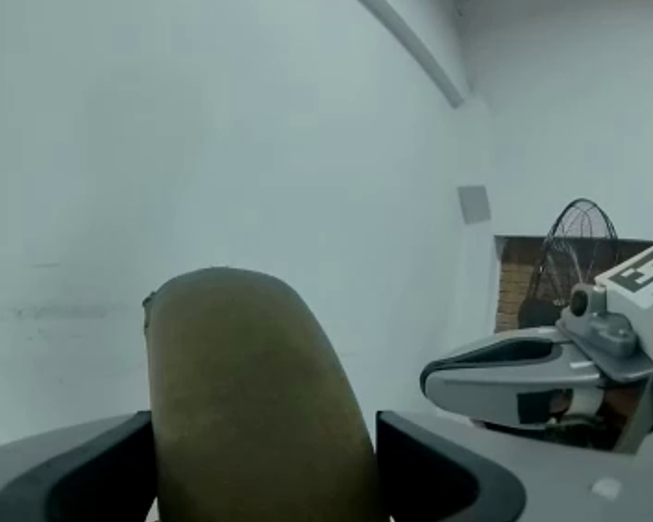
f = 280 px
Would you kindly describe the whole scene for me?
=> A large, olive-brown object with a rounded top stands in the foreground between two dark gripper fingers, against a plain pale wall. On the right, there is a grey and black mechanical device with a black-and-white marked panel, and behind it are a dark wire object and a brown brick area.
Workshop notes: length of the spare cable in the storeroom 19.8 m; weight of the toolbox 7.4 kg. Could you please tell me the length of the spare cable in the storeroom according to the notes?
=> The spare cable in the storeroom is 19.8 m long.
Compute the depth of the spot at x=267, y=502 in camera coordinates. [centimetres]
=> 5.5 cm
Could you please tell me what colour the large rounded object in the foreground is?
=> Olive brown
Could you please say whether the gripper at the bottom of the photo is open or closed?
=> The gripper is open, with its fingers apart on either side of the olive-brown object.
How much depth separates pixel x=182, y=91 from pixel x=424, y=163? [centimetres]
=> 69.4 cm
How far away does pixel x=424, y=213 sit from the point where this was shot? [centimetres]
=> 109.1 cm
